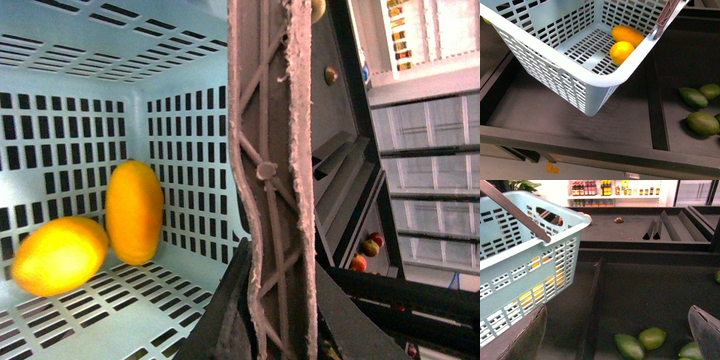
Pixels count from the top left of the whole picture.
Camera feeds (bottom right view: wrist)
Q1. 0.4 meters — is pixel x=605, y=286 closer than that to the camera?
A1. no

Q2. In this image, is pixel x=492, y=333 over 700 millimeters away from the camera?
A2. no

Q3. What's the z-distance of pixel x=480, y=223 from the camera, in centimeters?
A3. 42.1 centimeters

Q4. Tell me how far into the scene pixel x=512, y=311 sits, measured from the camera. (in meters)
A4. 0.315 meters

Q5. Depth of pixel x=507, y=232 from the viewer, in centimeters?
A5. 45.5 centimeters

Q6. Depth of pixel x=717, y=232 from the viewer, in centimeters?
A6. 80.2 centimeters

